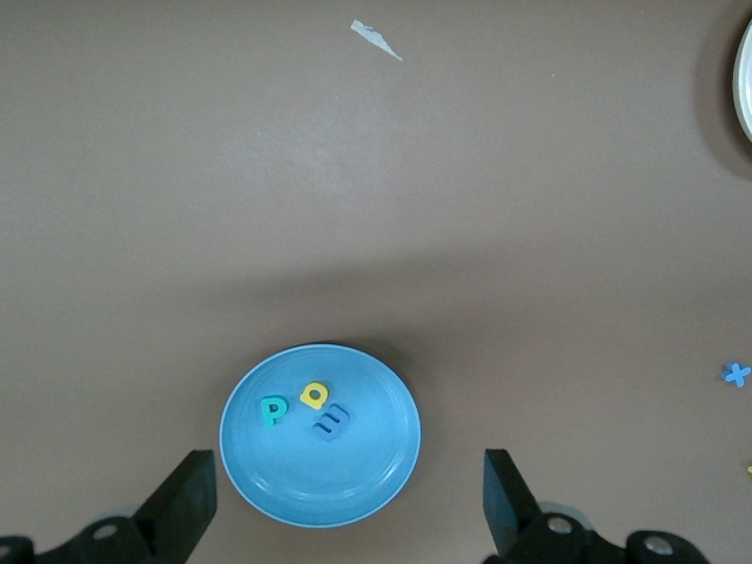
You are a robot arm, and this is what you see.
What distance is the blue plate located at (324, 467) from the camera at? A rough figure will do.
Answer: roughly 0.47 m
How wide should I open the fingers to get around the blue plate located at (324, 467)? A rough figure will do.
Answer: roughly 0.20 m
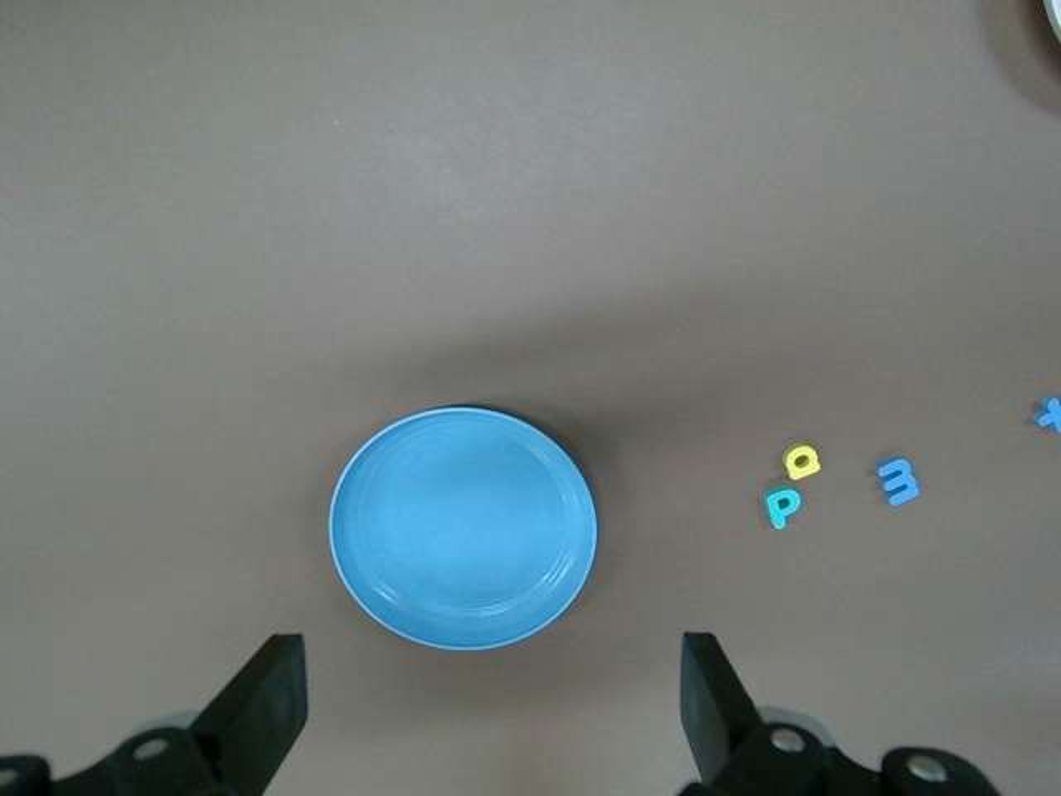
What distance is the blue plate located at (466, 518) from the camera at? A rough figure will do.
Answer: roughly 0.49 m
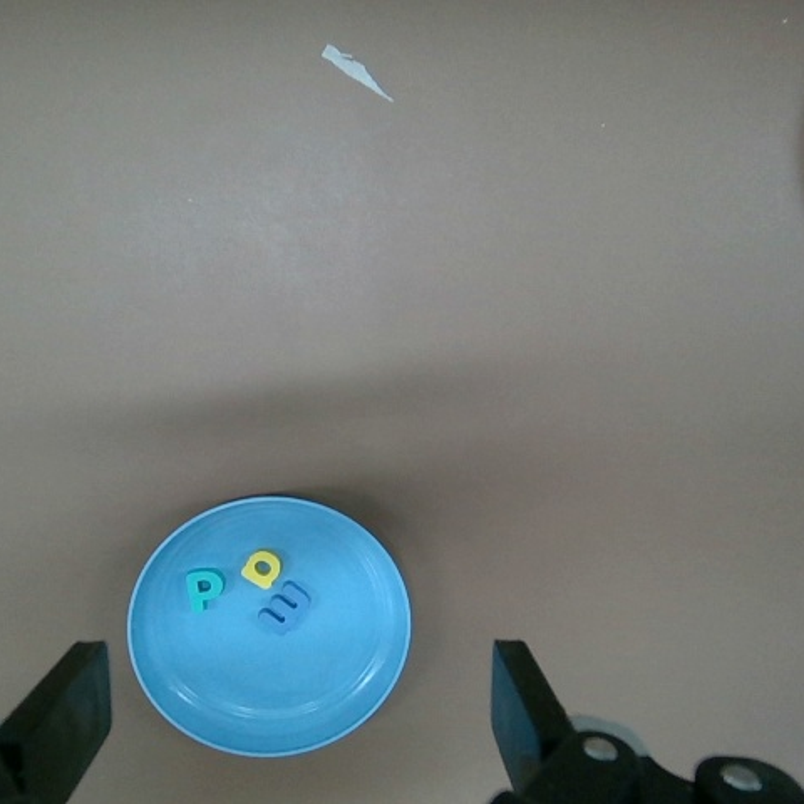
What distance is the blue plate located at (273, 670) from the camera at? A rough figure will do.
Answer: roughly 0.48 m
